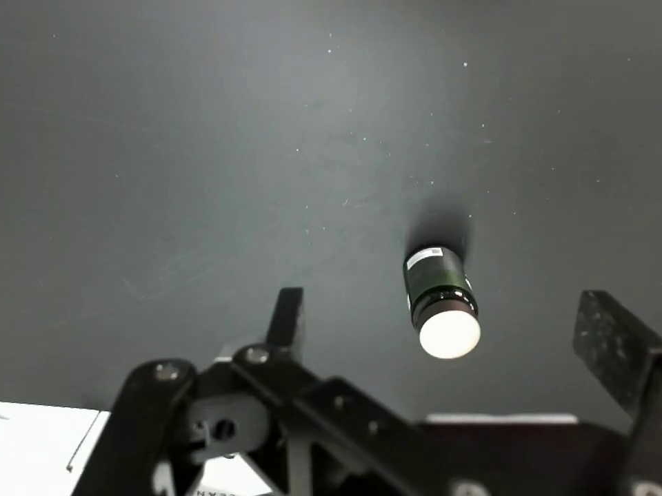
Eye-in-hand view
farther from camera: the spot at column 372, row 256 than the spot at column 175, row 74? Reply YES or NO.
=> YES.
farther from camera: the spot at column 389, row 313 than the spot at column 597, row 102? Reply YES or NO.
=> YES.
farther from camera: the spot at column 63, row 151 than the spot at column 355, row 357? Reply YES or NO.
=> NO.
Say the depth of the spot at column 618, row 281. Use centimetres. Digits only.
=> 55.6
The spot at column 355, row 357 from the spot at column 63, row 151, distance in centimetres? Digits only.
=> 38.6
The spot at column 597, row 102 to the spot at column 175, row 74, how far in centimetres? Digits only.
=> 38.4
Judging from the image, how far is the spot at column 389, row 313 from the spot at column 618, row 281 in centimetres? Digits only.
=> 25.8
